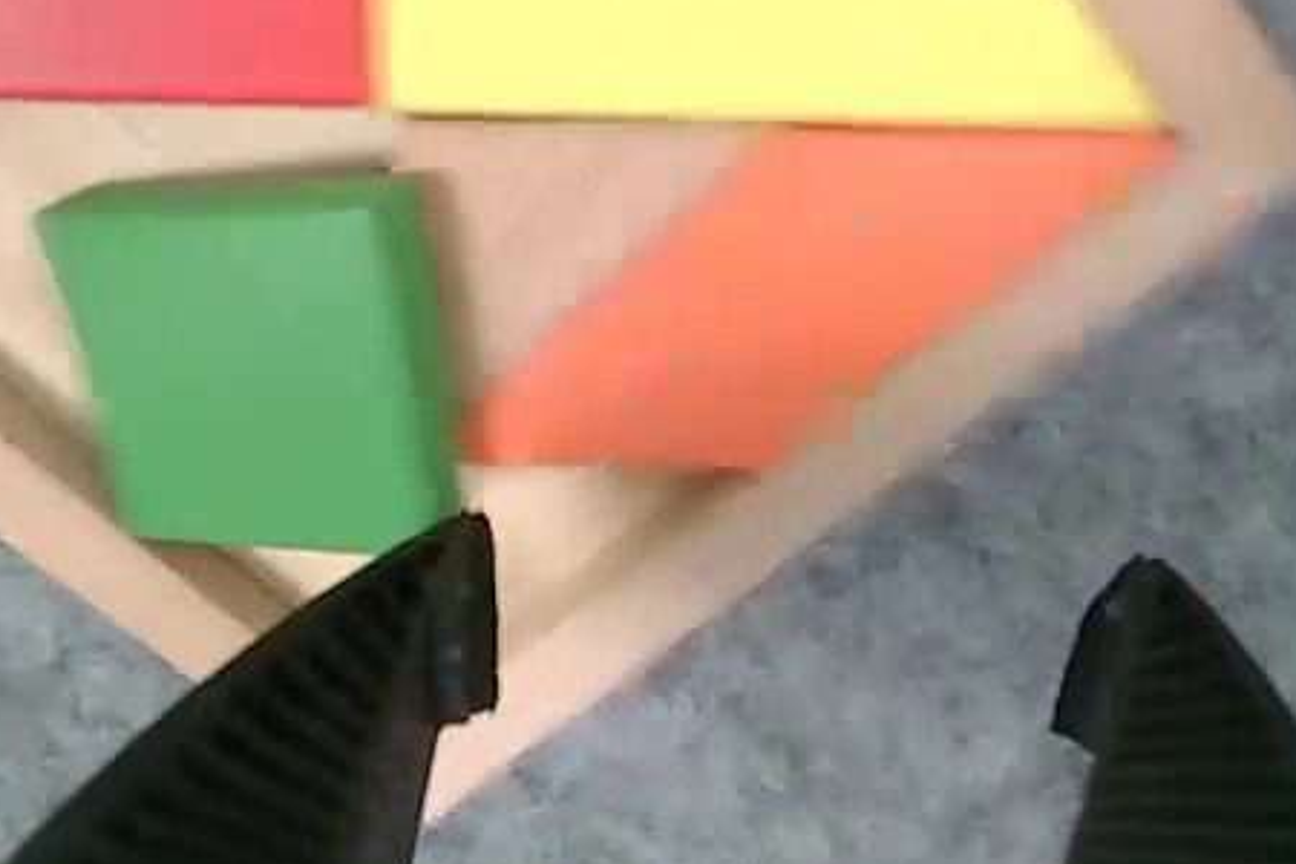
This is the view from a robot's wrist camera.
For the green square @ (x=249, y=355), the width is 3.5 centimeters.
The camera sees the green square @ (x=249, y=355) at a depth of 12.7 centimeters.
